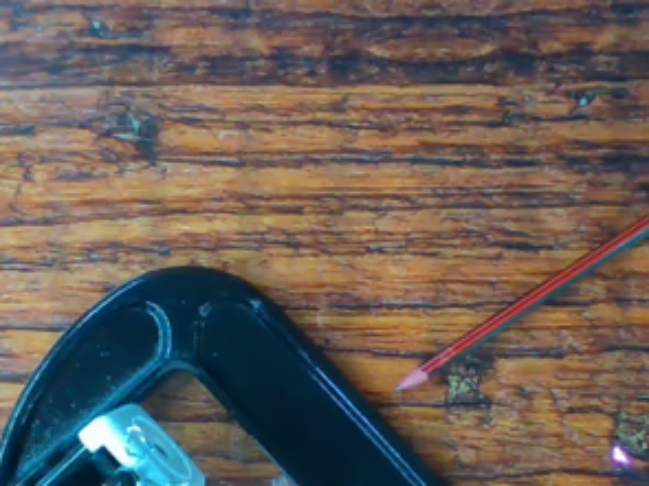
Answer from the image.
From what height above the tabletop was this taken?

0.427 metres

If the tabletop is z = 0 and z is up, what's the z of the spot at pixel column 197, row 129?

0.000 metres

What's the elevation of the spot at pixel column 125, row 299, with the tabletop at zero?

0.015 metres

